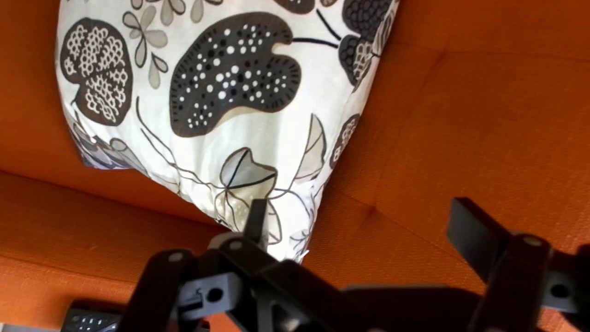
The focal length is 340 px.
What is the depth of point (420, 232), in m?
0.33
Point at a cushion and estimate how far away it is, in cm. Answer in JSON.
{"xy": [214, 88], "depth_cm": 34.9}
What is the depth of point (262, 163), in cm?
36.8
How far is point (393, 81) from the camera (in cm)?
39.0
